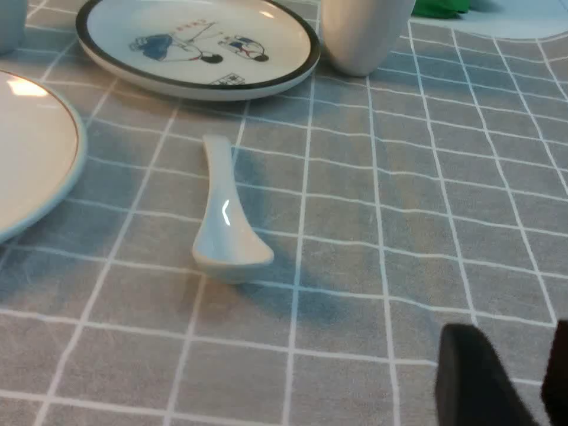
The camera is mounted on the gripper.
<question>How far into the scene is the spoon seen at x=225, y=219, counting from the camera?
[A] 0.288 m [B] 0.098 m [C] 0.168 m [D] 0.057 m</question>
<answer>[A] 0.288 m</answer>
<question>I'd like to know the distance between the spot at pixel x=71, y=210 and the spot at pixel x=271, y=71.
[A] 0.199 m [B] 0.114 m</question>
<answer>[A] 0.199 m</answer>
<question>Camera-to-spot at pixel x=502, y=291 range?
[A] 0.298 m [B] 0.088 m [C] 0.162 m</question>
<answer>[A] 0.298 m</answer>
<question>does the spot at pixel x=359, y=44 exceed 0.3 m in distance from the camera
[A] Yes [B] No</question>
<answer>[A] Yes</answer>
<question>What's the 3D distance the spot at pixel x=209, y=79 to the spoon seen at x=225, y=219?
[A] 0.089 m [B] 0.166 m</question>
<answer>[B] 0.166 m</answer>
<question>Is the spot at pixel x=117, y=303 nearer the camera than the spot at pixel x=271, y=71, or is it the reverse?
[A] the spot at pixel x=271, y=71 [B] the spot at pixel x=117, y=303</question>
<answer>[B] the spot at pixel x=117, y=303</answer>
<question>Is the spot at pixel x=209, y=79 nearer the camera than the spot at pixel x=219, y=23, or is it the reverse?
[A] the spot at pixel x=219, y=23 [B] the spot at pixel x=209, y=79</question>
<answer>[B] the spot at pixel x=209, y=79</answer>
